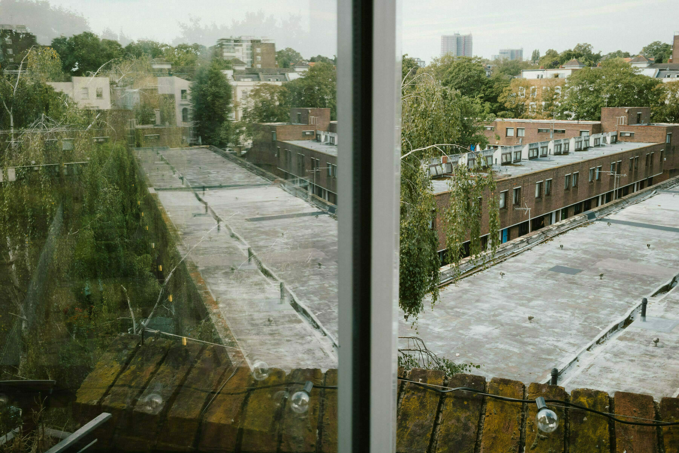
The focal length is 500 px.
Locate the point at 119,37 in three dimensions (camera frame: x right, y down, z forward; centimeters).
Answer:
(-29, -25, 65)

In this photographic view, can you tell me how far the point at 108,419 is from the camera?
2.29 ft

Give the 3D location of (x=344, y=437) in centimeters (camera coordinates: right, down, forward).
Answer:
(1, 32, 76)

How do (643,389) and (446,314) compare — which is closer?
(643,389)

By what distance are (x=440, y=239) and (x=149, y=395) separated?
7.31 feet

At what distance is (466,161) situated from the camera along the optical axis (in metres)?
2.59

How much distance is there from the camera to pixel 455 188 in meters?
2.57

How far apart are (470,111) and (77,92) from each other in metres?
4.11

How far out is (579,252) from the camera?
355 inches

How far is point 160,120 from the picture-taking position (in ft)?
2.27

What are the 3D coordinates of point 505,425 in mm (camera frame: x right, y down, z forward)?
(319, 382, 960)

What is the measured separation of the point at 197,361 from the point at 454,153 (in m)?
2.23

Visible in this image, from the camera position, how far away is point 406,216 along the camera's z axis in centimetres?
246

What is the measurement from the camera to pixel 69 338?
677mm

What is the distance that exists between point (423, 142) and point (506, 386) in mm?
1834

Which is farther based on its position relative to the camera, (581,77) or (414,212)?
(581,77)

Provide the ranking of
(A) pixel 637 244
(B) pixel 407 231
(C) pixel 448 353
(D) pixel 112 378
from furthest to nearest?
(A) pixel 637 244 > (C) pixel 448 353 > (B) pixel 407 231 > (D) pixel 112 378

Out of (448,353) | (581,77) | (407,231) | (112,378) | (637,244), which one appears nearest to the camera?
(112,378)

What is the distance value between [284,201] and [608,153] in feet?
25.4

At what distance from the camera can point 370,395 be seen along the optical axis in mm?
752

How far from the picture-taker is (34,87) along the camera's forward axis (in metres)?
0.63

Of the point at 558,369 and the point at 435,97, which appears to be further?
the point at 558,369

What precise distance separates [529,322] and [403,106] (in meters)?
6.30
